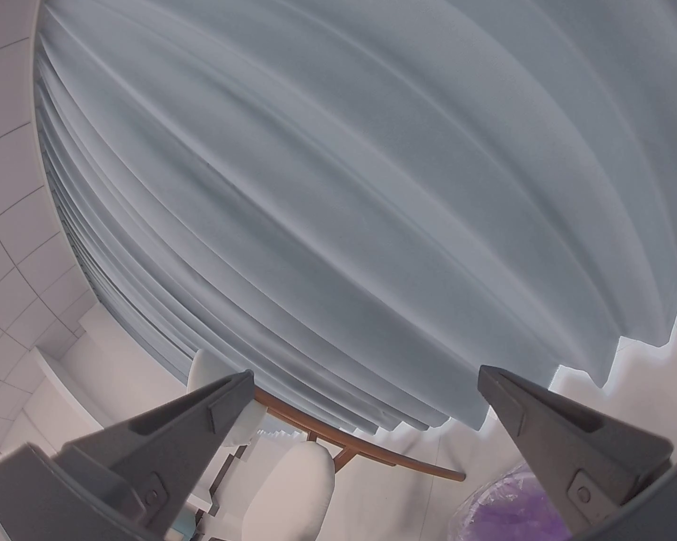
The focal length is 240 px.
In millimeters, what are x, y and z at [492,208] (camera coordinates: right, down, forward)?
(216, -87, 298)

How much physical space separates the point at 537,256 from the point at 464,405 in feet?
1.702

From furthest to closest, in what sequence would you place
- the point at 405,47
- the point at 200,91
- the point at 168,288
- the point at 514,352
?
the point at 168,288 > the point at 514,352 > the point at 200,91 > the point at 405,47

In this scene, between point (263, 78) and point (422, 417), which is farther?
point (422, 417)

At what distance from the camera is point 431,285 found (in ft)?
1.466

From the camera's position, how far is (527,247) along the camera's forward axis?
1.004 feet

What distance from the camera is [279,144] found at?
0.409m

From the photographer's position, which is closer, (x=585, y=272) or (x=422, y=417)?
(x=585, y=272)

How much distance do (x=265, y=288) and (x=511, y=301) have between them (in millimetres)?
516

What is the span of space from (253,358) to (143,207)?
0.647 metres

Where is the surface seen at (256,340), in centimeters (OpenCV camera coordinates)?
(-27.9, 23.7, 80.4)

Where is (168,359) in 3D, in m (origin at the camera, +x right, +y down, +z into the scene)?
(-1.636, 0.860, 2.045)

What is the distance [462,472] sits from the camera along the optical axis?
1.826 ft

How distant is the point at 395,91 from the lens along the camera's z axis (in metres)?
0.283

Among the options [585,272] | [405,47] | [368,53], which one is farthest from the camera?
[585,272]

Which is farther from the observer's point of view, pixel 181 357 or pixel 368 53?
pixel 181 357

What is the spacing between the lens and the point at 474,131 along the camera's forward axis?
0.933ft

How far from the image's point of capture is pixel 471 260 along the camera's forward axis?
0.366 metres

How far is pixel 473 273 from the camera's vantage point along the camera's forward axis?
42.6 cm

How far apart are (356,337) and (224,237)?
38.8 cm

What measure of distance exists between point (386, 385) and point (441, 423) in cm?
29.4

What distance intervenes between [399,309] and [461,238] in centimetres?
18.0

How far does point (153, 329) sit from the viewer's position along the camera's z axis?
155.2cm
